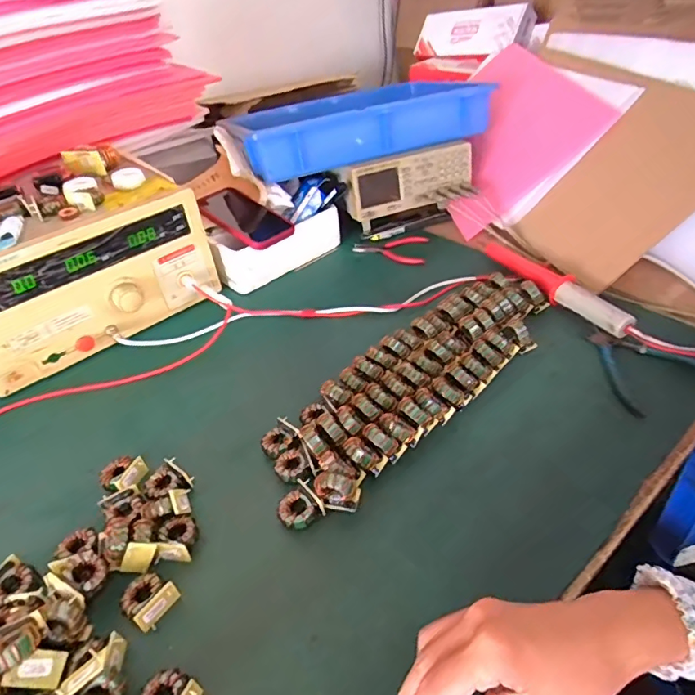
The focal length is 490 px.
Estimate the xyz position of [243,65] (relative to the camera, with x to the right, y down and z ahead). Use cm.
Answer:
(-36.3, -98.3, 170.9)

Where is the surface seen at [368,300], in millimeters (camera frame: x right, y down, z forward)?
(31, -71, 738)

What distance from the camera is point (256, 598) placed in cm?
39.7

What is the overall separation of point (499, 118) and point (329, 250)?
549 millimetres

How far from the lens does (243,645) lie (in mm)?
371

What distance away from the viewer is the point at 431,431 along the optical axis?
1.666 ft

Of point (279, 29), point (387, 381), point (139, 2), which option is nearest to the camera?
point (387, 381)

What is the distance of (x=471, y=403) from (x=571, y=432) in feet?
0.337

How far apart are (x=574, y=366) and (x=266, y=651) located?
0.422 meters

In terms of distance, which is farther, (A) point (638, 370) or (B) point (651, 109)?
(B) point (651, 109)

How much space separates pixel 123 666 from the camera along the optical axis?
0.360 m

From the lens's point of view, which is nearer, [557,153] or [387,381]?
[387,381]

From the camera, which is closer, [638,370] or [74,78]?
[638,370]

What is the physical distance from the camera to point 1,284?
0.543 meters

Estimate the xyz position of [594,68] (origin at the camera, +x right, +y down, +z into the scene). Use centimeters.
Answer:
(39.9, -45.1, 79.4)

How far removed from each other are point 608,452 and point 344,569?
0.274m

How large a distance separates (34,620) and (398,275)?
60.1 centimetres

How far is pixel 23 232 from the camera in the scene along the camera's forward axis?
1.848 feet

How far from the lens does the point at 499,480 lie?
45.6cm

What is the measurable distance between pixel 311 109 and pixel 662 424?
0.761 metres

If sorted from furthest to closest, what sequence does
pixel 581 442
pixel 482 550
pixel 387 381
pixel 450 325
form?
pixel 450 325, pixel 387 381, pixel 581 442, pixel 482 550

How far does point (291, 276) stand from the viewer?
2.582ft

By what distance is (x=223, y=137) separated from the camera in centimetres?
77.8
